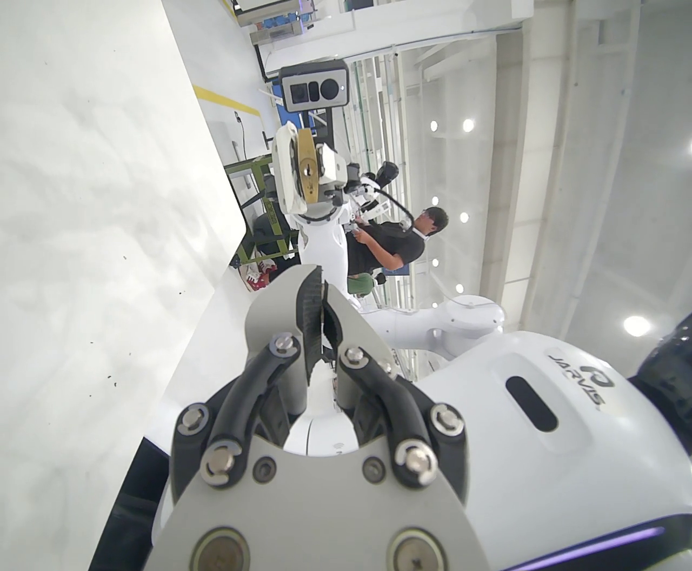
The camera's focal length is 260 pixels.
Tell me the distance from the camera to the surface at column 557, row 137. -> 262 centimetres
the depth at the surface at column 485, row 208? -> 404 centimetres
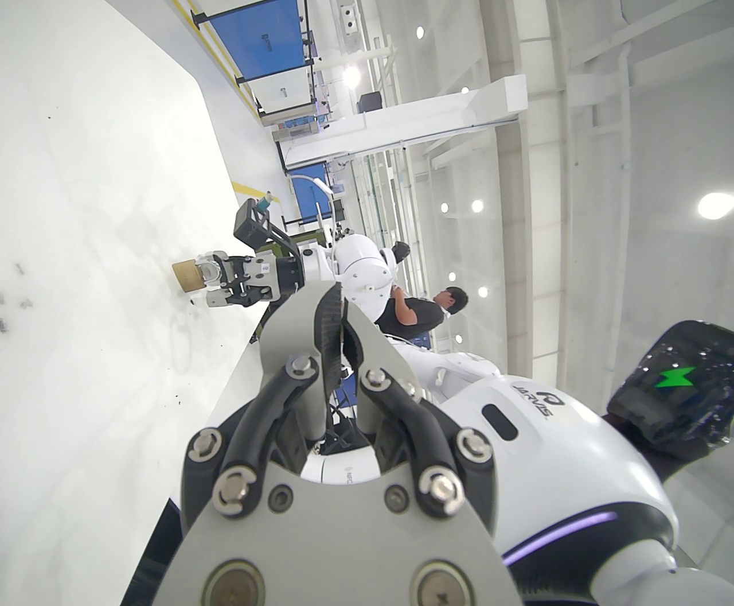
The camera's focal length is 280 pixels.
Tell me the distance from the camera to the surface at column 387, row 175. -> 569 centimetres
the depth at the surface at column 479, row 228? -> 454 centimetres
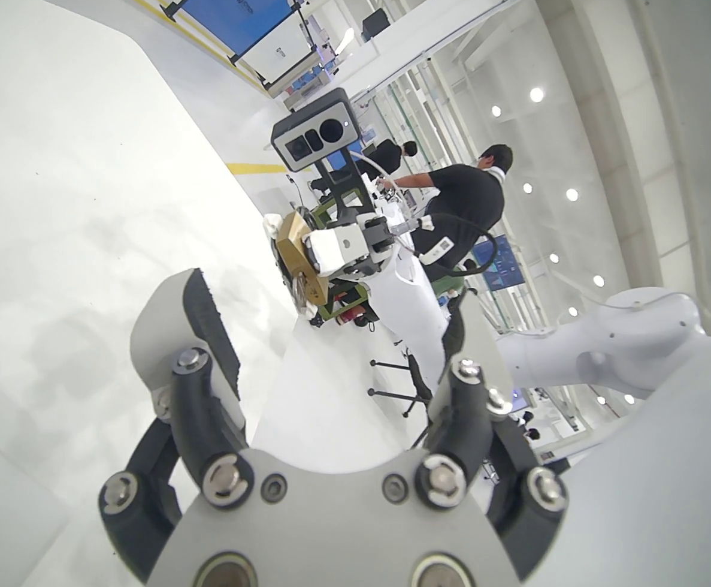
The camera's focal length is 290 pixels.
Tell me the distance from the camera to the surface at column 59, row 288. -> 20 centimetres
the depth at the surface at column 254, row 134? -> 300 centimetres
